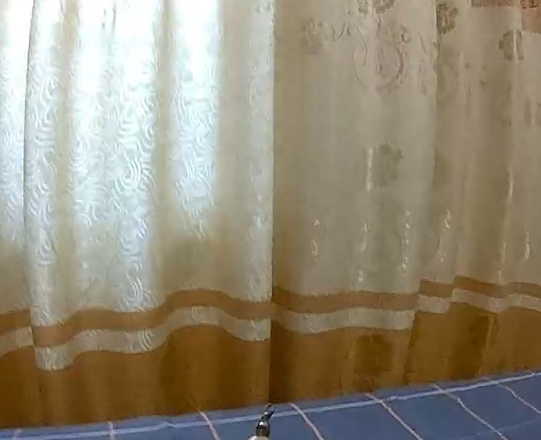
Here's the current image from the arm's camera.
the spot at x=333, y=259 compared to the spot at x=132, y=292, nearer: the spot at x=132, y=292
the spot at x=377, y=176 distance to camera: 32 in
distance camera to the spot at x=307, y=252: 31 in
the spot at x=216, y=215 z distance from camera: 31 in
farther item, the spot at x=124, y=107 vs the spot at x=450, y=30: the spot at x=450, y=30
